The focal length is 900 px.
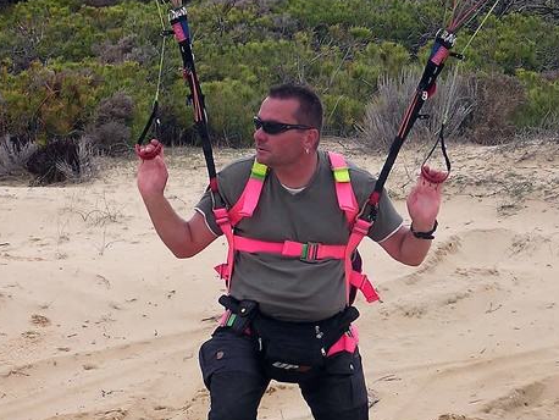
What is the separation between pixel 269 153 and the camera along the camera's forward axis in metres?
3.35

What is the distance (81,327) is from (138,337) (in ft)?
1.40

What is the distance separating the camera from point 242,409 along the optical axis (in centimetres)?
312

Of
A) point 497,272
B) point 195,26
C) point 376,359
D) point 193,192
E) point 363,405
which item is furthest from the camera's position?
point 195,26

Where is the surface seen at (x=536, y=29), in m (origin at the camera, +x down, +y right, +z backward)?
(-2.79, 3.99, -13.94)

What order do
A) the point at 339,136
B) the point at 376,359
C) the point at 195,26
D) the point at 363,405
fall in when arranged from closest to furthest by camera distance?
the point at 363,405 → the point at 376,359 → the point at 339,136 → the point at 195,26

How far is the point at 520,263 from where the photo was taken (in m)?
6.98

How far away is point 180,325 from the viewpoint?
20.6 feet

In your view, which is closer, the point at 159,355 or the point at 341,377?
the point at 341,377

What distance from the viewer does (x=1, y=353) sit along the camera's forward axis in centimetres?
583

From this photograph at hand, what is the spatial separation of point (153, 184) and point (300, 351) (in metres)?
0.83

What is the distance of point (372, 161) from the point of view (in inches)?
380

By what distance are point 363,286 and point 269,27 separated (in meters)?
12.1

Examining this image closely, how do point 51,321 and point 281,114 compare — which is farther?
point 51,321

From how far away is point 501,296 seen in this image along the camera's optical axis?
6.46 metres

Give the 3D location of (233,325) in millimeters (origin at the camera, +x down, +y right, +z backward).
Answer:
(425, -169, -3326)

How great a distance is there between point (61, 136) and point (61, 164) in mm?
1143

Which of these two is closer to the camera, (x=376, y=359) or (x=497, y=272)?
(x=376, y=359)

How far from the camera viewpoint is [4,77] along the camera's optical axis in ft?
37.4

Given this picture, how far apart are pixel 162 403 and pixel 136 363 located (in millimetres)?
576

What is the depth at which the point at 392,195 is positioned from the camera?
8.28 meters

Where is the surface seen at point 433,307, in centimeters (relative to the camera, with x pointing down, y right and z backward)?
(68, 108, -634)

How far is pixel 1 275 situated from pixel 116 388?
1758 mm
